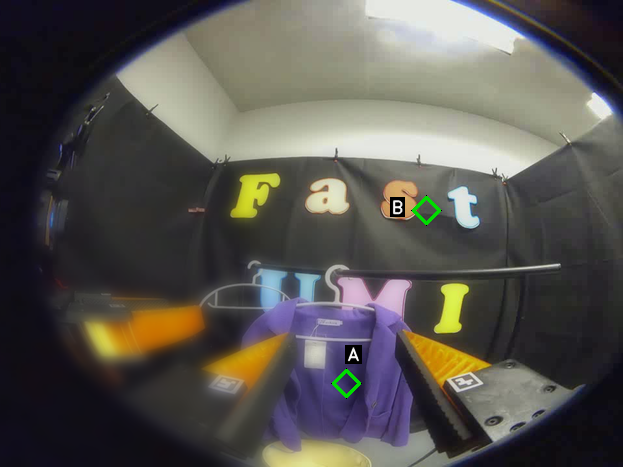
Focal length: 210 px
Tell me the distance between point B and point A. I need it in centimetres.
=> roughly 94.9 centimeters
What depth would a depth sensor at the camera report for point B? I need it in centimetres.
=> roughly 94.8 centimeters
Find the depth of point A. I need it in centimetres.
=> roughly 38.8 centimeters
